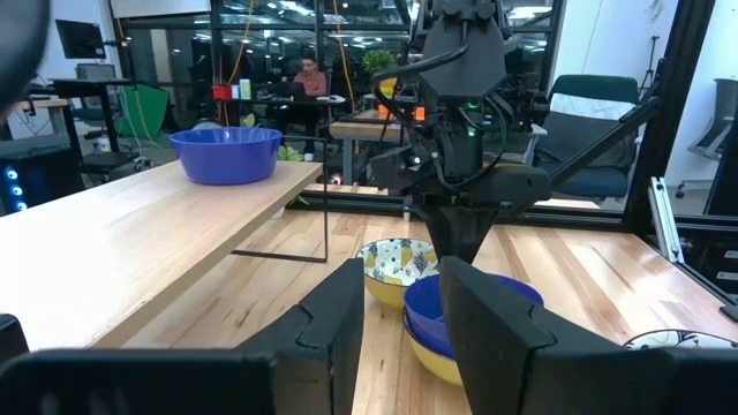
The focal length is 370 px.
Query: Which of the surface at (85, 54) and the yellow-sided bowl at (439, 360) is at the greater distance from the camera?
Result: The surface at (85, 54) is deeper.
Query: need distance the surface at (172, 127) to the surface at (208, 165)
Round it.
Result: approx 4.2 m
Query: Straight-line distance, the surface at (567, 117) to the surface at (152, 331)? Round it.
Result: Around 2.2 m, point to point.
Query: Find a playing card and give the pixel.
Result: I can't find the playing card in this picture.
